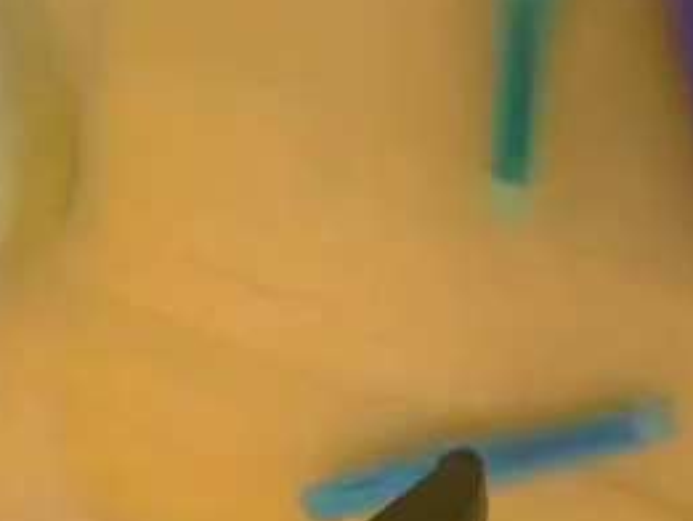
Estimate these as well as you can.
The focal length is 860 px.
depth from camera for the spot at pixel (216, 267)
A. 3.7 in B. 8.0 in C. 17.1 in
B

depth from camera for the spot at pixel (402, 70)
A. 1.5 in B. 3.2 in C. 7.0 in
C

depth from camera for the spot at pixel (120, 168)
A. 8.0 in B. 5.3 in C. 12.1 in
A

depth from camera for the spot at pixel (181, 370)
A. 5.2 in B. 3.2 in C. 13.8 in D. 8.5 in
D

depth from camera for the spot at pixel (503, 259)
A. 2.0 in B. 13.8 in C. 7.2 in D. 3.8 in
C

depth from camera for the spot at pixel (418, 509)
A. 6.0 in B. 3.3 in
B

